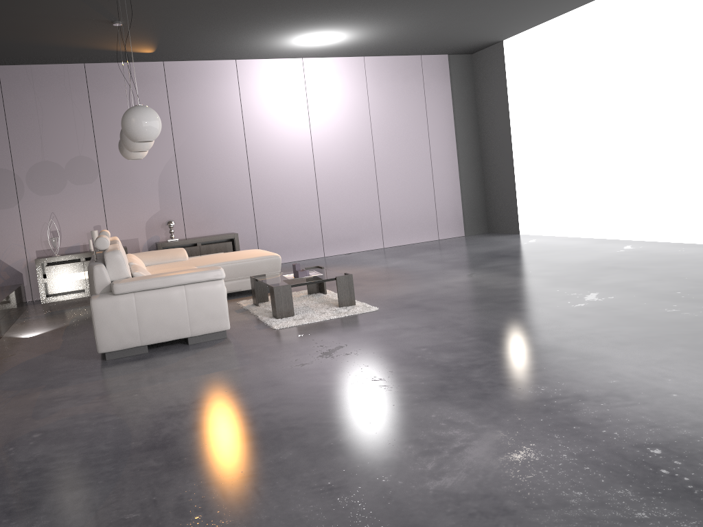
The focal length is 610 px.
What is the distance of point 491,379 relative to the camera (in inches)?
120

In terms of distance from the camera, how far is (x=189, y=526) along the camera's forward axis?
1955 millimetres

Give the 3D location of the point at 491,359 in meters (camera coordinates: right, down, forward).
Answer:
(0.77, 0.70, 3.36)

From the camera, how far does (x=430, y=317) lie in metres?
4.52

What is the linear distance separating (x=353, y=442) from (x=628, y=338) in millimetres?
1885

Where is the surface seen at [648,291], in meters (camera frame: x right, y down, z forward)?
(2.25, 0.44, 4.61)

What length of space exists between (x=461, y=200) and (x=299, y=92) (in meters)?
3.21

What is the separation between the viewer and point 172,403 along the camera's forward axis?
3.20m

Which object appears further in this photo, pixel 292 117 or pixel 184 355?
pixel 292 117

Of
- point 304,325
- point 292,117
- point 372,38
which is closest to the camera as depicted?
point 304,325

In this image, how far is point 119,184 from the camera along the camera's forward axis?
26.8 feet

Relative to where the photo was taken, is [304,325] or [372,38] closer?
[304,325]

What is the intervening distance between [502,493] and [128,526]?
1.22 metres

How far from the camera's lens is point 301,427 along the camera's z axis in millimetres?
2674

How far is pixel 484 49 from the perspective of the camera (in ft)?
32.2

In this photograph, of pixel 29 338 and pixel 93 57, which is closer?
pixel 29 338

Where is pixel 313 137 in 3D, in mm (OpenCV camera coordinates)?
(-573, -1444, 9150)

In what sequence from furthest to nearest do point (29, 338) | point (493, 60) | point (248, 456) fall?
point (493, 60) → point (29, 338) → point (248, 456)

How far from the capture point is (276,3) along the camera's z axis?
6.33 metres

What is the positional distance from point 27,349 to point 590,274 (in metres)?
4.86

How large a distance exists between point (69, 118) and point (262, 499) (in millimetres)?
7160

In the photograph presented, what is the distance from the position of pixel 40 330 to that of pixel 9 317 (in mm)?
624

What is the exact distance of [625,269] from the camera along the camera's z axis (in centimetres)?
562
